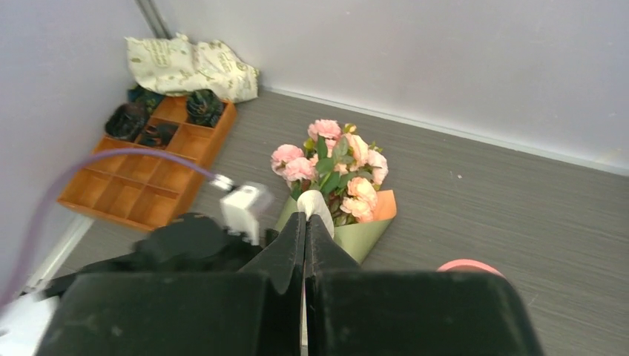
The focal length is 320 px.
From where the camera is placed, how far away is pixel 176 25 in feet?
2.605

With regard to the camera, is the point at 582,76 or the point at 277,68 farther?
the point at 277,68

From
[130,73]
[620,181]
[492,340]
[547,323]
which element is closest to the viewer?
[492,340]

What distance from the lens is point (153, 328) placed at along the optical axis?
1.19 inches

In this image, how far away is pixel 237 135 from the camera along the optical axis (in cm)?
77.5

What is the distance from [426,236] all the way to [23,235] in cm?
80.8

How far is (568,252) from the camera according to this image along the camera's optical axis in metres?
0.584

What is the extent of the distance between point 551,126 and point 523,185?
13.0 centimetres

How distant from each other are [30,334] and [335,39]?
2.125 feet

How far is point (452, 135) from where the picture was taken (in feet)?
2.398

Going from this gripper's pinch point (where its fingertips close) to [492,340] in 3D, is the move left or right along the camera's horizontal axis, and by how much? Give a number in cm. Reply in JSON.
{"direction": "right", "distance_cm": 2.0}

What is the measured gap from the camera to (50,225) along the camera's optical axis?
0.680 metres

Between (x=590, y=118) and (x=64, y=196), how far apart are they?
3.503 ft

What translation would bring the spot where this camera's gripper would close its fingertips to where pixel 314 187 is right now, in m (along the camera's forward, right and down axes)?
(0.464, 0.011, -0.008)

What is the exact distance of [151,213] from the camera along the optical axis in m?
0.681

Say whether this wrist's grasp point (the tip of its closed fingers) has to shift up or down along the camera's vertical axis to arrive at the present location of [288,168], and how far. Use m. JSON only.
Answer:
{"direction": "up", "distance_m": 0.045}

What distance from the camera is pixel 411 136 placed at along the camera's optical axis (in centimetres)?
73.9

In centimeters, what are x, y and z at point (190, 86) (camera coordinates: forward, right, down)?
(74.0, -27.9, -22.2)

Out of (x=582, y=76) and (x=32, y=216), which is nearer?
(x=582, y=76)

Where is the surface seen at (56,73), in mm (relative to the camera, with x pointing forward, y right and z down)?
(617, -495, -212)

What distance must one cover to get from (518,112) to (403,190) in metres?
0.280

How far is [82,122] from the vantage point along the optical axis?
697 mm

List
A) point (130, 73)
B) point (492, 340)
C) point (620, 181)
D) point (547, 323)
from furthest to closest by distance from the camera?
point (130, 73) > point (620, 181) > point (547, 323) > point (492, 340)

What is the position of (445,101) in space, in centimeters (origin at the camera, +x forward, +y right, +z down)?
(69.2, 29.2, -17.5)

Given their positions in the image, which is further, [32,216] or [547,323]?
[32,216]

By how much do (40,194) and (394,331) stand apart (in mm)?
841

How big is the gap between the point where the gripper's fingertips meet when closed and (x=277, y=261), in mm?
62
